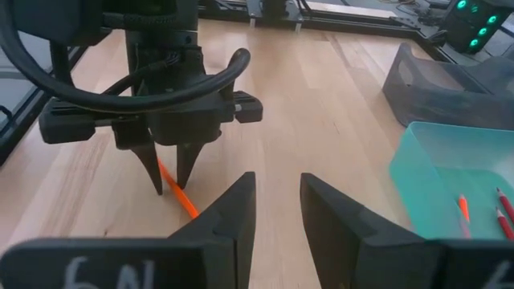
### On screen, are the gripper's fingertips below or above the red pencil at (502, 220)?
Above.

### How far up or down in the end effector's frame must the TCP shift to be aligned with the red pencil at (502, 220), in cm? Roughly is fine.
Down 14 centimetres.

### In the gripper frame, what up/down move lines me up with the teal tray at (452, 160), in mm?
Down 90 millimetres.

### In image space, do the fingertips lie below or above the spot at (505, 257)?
Above.

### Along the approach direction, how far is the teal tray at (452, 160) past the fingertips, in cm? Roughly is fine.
22 centimetres.

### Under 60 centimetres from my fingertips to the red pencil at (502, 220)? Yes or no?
Yes.

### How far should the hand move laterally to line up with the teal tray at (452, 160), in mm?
Right 254 millimetres.

